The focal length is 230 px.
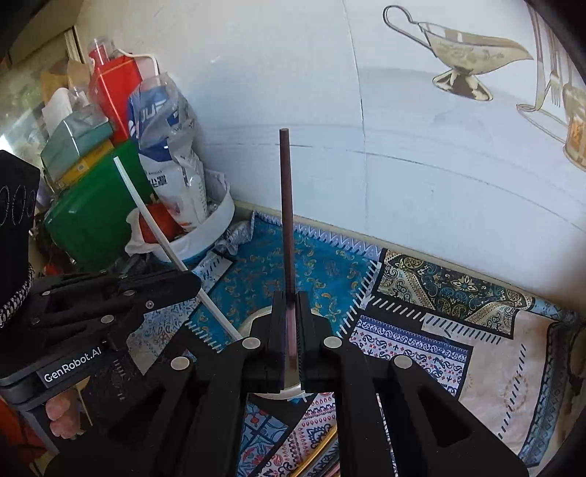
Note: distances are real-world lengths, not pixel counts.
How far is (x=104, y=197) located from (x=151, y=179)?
0.175 metres

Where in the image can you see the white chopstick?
(154, 227)

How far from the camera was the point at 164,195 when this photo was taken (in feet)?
0.954

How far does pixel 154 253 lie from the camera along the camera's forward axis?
0.341 metres

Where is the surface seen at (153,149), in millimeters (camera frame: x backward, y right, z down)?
(-231, -167, -117)

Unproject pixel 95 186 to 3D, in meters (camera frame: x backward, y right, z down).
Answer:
(-0.310, -0.368, -0.108)

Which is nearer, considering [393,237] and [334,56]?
[334,56]

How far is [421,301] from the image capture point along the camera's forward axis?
0.881ft

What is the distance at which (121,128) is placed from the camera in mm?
330

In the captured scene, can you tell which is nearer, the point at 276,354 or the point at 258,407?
the point at 276,354

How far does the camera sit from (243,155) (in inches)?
13.45

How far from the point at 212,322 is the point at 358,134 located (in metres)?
0.325

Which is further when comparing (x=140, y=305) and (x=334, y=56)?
(x=334, y=56)

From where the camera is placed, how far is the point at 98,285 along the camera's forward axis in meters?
0.111

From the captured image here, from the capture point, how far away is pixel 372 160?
0.227 m

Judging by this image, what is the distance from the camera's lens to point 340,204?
302 millimetres

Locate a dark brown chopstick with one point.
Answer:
(286, 205)

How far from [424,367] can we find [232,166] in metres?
0.426

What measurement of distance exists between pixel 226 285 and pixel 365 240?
23.4 centimetres
